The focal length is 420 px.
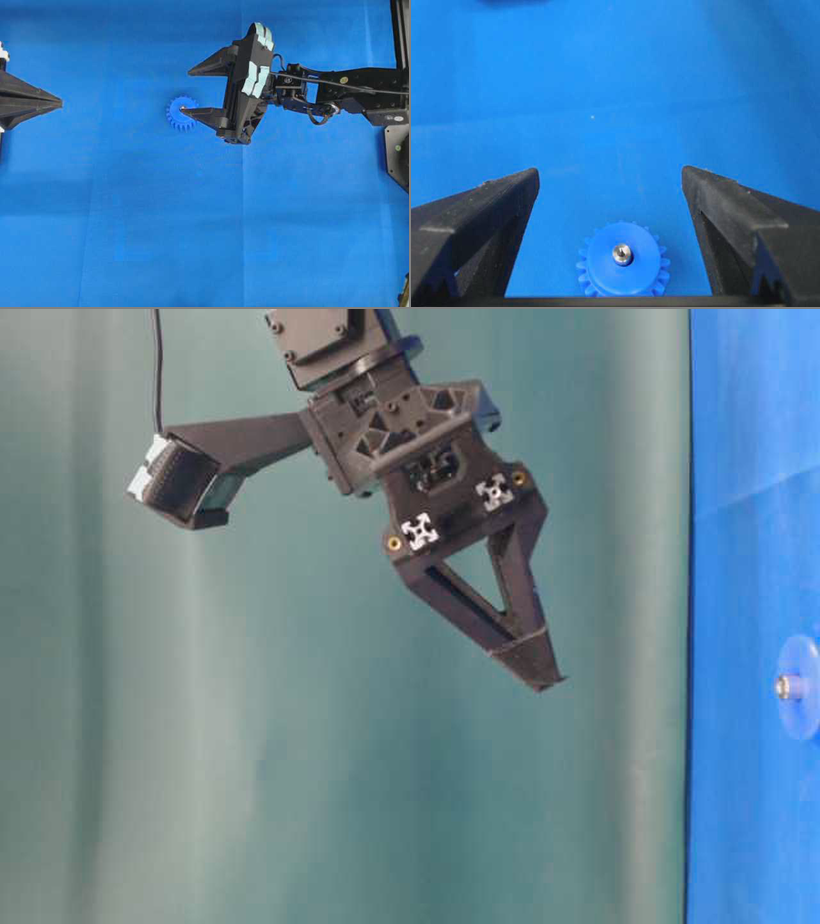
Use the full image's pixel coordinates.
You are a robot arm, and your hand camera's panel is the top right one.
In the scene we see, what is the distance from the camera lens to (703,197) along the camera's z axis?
12.6 cm

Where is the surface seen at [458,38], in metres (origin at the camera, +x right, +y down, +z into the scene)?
(-0.167, -0.131, 0.452)

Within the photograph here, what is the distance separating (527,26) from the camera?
0.462m

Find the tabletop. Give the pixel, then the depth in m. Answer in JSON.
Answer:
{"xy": [603, 82], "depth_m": 0.414}

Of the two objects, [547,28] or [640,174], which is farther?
[547,28]

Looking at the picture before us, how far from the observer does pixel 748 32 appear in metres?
0.455

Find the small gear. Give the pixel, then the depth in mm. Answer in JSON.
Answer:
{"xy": [622, 269], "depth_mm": 267}

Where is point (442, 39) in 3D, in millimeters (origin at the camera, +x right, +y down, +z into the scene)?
(-185, -131, 451)

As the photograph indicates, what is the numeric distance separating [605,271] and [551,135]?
15.5 centimetres

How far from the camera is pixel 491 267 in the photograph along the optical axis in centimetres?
12.2

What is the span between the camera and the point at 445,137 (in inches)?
14.85

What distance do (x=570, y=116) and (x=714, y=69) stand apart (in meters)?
0.156

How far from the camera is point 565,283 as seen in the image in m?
0.303

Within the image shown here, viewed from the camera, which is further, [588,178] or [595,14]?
[595,14]

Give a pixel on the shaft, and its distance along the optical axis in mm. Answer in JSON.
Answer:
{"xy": [622, 254], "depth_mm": 270}

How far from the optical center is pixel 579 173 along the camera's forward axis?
0.355m

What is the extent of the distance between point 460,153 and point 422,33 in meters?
0.178

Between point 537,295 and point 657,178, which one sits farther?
point 657,178

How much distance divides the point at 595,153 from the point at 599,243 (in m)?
0.107

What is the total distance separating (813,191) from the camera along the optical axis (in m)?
0.345
